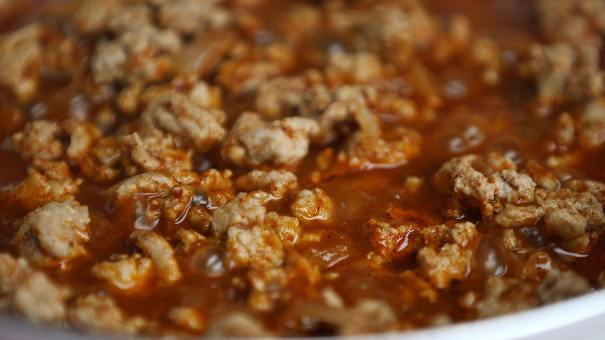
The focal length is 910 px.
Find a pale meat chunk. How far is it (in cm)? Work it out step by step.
Location: (483, 184)
Edges: (433, 182), (535, 187)
Span in pixels = √((535 − 433)² + (187 − 182)²) = 102 px
Actual span ≈ 2.4 cm
Depth = focal length × actual span ÷ span in pixels = 910 × 2.4 ÷ 102 = 21.4 cm
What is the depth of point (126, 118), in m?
0.241
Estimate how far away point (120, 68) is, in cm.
25.0
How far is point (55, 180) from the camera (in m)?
0.218
